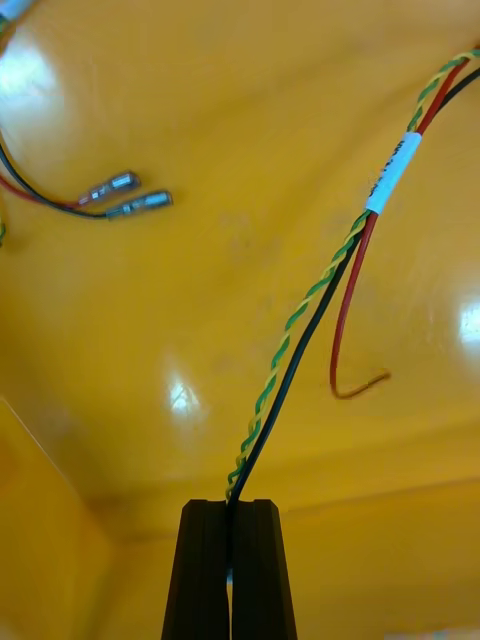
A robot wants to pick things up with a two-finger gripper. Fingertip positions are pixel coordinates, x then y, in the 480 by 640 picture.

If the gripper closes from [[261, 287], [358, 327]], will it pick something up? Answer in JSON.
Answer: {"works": true}

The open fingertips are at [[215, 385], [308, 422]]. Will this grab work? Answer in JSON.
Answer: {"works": true}

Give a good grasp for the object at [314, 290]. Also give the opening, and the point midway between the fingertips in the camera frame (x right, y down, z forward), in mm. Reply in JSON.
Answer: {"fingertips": [[236, 339], [325, 396]], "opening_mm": 48, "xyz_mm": [21, 21, 164]}

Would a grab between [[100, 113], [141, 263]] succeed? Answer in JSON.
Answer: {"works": true}

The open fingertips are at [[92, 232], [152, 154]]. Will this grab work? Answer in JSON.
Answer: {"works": false, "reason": "slips"}

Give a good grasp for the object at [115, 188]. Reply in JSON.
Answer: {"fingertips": [[100, 140], [139, 243]]}

